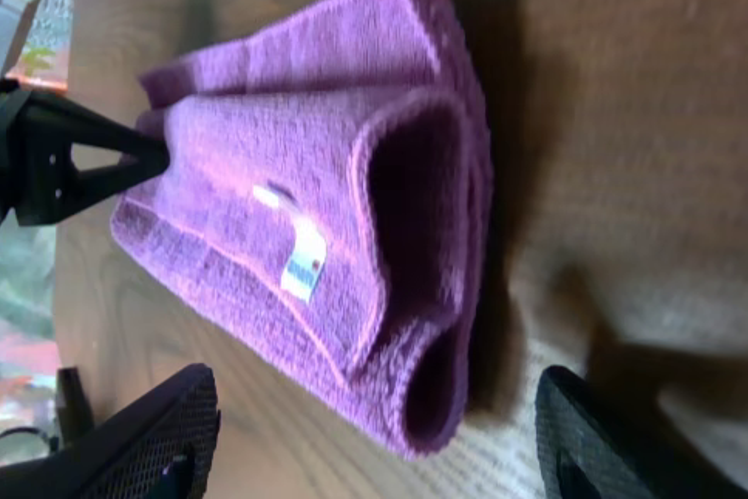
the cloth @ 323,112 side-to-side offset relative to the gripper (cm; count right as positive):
-1.2
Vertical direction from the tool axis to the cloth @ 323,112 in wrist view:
up
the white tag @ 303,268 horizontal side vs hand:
left
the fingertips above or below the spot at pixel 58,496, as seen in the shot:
above
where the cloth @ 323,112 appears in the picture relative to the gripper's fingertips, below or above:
above
